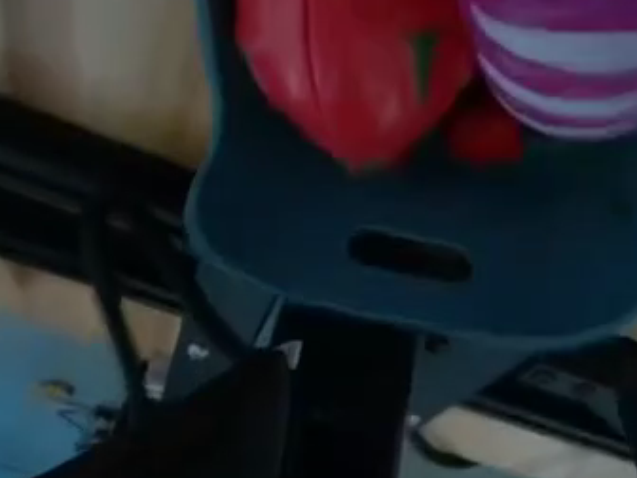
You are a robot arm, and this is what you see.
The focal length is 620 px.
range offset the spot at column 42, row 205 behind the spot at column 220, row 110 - 9.9 cm
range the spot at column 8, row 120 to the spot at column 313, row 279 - 12.3 cm
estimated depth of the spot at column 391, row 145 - 13.2 cm
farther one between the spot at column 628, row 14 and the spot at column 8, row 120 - The spot at column 8, row 120
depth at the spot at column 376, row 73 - 11.5 cm
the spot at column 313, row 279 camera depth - 15.7 cm
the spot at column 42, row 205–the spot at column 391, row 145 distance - 16.1 cm
